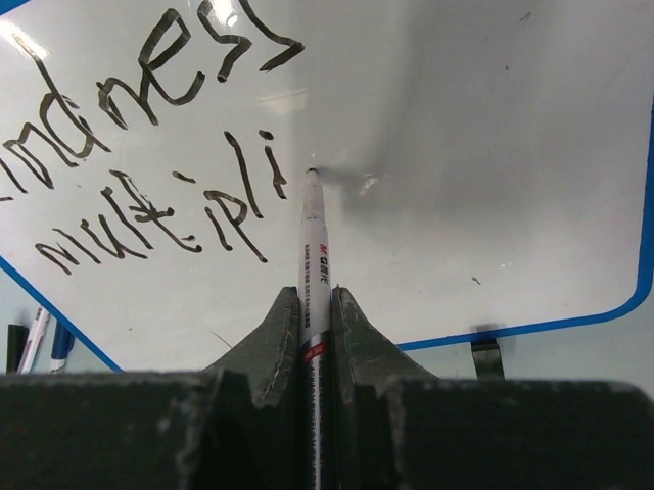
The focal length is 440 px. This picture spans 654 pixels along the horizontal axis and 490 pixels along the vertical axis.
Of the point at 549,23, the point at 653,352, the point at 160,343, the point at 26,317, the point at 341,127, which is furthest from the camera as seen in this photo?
the point at 26,317

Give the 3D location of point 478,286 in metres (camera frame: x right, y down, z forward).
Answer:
(0.069, 0.019, 0.201)

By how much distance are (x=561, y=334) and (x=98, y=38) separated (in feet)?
0.803

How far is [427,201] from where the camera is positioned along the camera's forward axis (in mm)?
175

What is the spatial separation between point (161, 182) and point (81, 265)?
0.249 ft

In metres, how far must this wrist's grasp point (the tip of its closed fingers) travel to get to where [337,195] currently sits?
0.048

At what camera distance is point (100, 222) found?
0.653 ft

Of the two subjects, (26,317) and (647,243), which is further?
(26,317)

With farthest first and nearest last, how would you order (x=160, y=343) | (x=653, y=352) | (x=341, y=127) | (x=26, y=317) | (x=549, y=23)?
(x=26, y=317) → (x=160, y=343) → (x=653, y=352) → (x=341, y=127) → (x=549, y=23)

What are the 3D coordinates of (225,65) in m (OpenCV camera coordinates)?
(-0.035, -0.061, 0.149)

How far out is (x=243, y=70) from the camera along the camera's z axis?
0.149m

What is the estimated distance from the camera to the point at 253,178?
17.7 centimetres

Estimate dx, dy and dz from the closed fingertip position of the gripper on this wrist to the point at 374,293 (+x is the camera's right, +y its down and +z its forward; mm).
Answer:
(25, 5, 62)

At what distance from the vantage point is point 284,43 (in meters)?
0.142

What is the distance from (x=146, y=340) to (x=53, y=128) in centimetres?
13.1

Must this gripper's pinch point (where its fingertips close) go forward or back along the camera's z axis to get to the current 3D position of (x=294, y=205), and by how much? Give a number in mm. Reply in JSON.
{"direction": "forward", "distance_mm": 34}

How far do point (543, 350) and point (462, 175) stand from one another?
0.121 m

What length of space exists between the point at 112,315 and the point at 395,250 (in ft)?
0.529

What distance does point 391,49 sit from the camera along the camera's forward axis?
0.140 meters

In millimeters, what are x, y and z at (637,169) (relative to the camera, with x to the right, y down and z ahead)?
(111, -27, 158)

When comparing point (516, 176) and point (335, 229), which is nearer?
point (516, 176)

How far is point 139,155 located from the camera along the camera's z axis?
17.5cm

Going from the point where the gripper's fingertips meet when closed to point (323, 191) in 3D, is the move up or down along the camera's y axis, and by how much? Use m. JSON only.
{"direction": "up", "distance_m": 0.039}

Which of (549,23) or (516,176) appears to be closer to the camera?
(549,23)

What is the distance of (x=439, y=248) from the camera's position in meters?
0.190

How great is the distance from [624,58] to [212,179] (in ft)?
0.486

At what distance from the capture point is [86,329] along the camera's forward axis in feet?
0.827
